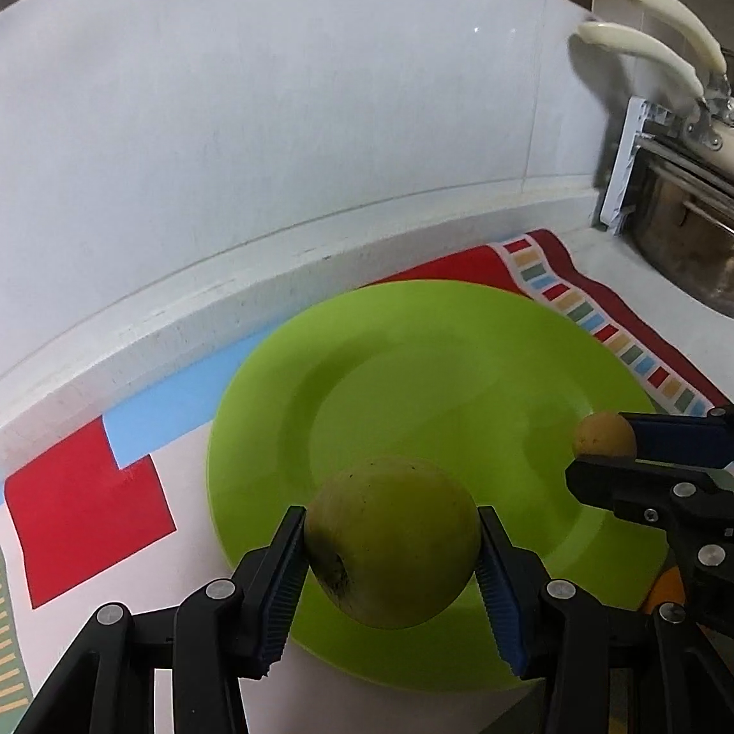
> would the green apple at <392, 527> be more than 19 mm across
True or false?
true
> Say how far the green apple at <392, 527> is from the green plate at <474, 380>. A rough figure will do. Tell me briefly.
I get 134 mm.
> Does the green plate at <474, 380> or the green apple at <392, 527> sit farther from the camera? Tell me briefly.
the green plate
